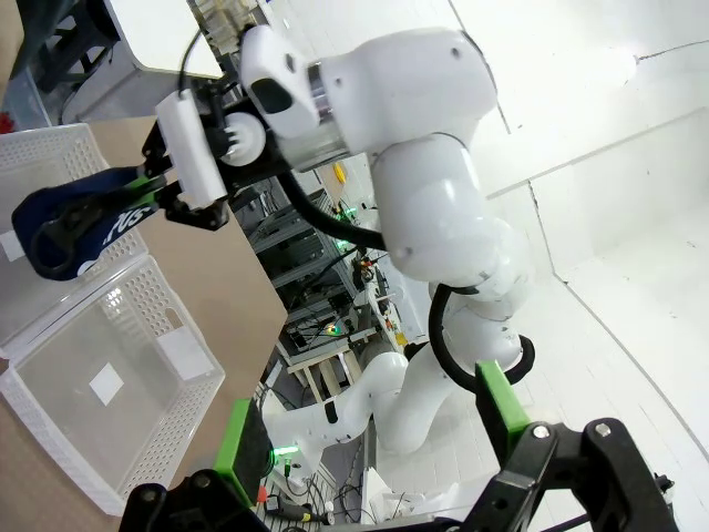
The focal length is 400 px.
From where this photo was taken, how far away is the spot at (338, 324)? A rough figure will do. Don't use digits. Two hundred seventy-two centimetres
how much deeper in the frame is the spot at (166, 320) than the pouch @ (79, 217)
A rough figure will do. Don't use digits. Twenty-seven centimetres
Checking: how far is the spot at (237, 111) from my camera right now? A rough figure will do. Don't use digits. Twenty-seven centimetres
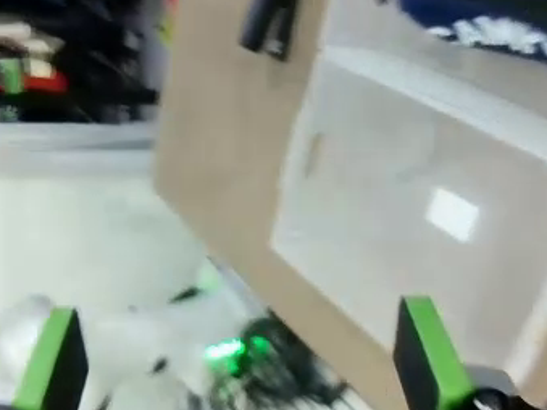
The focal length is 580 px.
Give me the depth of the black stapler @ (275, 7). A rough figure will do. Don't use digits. Sixty-four centimetres
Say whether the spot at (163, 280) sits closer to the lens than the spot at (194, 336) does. Nope
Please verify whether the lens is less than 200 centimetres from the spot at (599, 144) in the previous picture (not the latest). Nope
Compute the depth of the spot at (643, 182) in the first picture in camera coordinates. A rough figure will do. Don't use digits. Three hundred fourteen centimetres
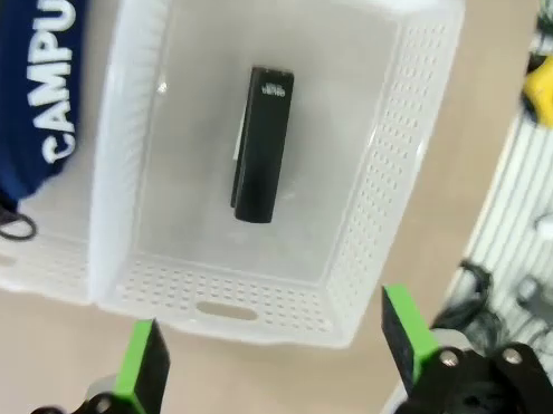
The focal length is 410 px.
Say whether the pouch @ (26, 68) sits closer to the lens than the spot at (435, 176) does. Yep
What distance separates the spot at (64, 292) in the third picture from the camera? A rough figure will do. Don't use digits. Twenty-nine centimetres
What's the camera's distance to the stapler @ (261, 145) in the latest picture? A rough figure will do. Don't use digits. Twenty-nine centimetres
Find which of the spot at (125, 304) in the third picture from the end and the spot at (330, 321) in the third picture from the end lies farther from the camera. The spot at (330, 321) in the third picture from the end
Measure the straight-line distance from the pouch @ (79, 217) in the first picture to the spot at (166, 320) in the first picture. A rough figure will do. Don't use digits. Thirty centimetres
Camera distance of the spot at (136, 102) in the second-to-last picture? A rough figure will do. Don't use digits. Two hundred forty-six centimetres
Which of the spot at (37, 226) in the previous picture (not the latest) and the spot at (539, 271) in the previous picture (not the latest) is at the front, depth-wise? The spot at (539, 271) in the previous picture (not the latest)
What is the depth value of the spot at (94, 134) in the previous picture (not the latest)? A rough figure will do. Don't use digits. Two hundred twenty-four centimetres
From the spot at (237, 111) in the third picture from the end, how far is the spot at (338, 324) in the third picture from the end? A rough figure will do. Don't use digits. Two hundred forty-nine centimetres
